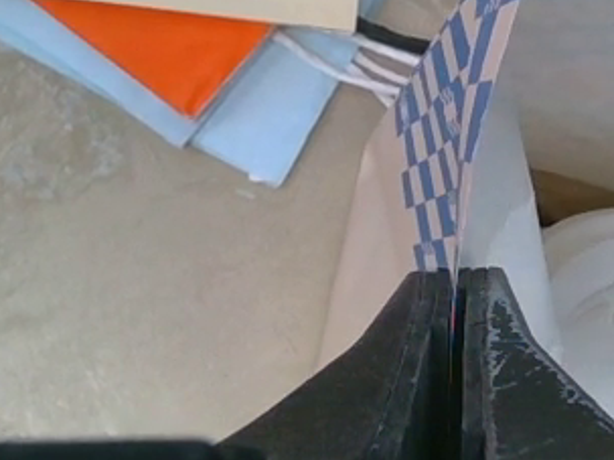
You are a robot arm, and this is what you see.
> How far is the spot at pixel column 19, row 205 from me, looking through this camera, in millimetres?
Approximately 377mm.
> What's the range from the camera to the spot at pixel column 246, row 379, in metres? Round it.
Approximately 0.38m.
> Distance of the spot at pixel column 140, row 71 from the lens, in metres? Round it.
Approximately 0.36m.
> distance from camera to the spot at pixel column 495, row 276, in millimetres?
Approximately 134mm.
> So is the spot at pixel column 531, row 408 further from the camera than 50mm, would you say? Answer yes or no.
Yes.
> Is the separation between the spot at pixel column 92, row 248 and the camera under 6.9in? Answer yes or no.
No.
